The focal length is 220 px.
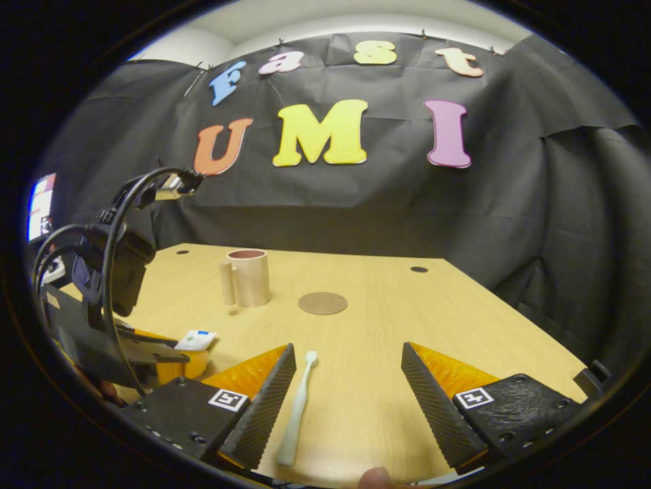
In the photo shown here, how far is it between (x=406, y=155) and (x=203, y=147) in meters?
0.940

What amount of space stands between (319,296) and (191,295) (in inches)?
10.67

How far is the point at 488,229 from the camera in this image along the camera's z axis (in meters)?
0.606

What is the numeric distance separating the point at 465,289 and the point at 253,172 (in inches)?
33.38

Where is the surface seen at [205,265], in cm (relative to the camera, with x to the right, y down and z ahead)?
(-36.6, 6.9, 59.2)

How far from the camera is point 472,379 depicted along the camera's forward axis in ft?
0.230

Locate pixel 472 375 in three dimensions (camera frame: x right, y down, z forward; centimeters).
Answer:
(7.3, 7.7, 7.4)

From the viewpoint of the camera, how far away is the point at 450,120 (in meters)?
0.576

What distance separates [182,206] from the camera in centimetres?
91.1

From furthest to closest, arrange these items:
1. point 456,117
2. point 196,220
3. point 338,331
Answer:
point 196,220
point 456,117
point 338,331

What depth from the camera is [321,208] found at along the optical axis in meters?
0.761

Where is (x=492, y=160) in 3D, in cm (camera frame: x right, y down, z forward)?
(58.4, -35.5, 56.0)

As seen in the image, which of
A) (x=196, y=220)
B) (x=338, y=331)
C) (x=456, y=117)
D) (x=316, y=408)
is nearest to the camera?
(x=316, y=408)

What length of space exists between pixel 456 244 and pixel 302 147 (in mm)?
693

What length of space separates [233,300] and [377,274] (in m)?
0.374

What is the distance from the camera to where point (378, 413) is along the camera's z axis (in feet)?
0.451

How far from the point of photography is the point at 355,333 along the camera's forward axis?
0.940 ft

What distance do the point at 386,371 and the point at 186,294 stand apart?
16.14 inches

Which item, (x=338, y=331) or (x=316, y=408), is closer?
(x=316, y=408)

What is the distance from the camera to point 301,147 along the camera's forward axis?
76.2 cm

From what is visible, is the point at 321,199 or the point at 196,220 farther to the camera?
the point at 196,220

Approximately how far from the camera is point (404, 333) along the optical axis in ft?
0.905

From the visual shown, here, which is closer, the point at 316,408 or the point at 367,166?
the point at 316,408
